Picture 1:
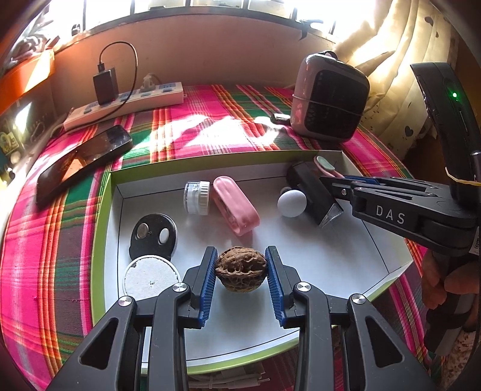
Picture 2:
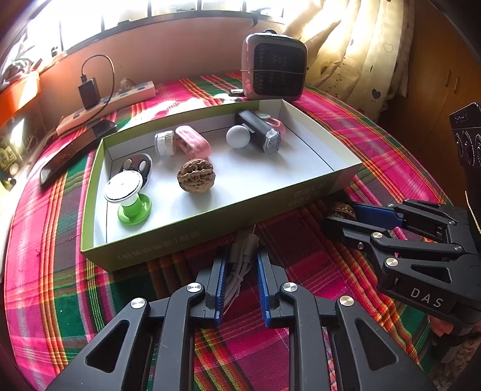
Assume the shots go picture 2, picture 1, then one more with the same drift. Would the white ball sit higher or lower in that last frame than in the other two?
Lower
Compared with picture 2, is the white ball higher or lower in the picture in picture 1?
Lower
